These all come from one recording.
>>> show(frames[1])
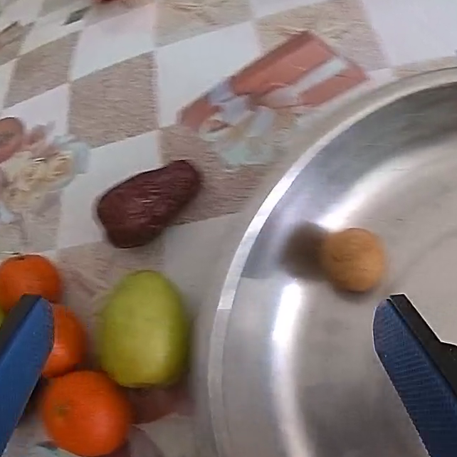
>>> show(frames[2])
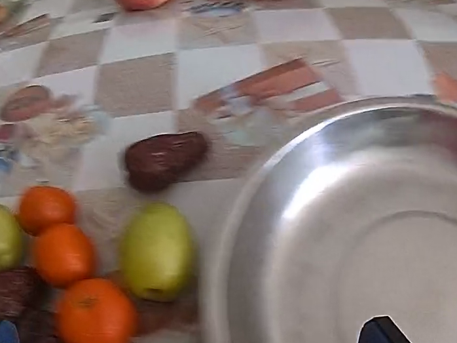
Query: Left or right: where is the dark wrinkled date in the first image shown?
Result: left
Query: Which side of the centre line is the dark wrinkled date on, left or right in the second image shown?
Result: left
